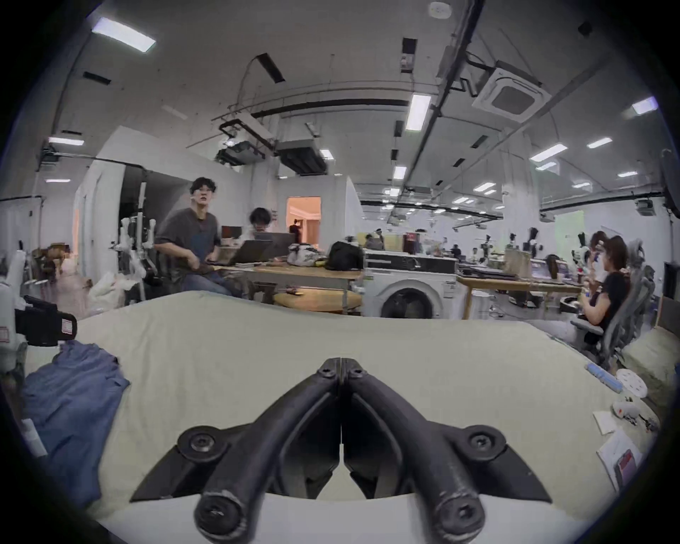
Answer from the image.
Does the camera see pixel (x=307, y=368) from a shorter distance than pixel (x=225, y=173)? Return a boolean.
true

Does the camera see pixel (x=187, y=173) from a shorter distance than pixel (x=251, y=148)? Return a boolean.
true

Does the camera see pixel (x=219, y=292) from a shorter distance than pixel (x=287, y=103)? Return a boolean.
true

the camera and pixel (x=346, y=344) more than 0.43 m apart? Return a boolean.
true

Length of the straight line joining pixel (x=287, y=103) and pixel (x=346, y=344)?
6.25 m

